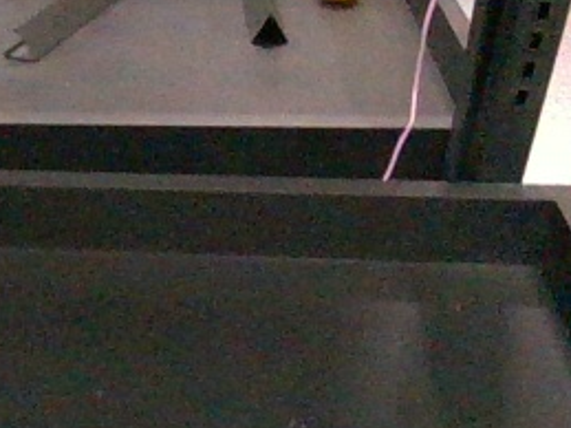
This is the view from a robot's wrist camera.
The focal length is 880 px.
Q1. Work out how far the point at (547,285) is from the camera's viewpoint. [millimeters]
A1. roughly 797 mm

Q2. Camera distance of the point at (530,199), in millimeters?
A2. roughly 793 mm

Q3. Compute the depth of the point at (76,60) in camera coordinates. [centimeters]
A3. roughly 113.1 cm

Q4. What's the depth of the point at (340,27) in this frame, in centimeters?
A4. roughly 126.1 cm

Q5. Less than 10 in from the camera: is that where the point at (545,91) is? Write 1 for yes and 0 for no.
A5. 0

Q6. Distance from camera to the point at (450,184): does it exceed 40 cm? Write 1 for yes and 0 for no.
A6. 1

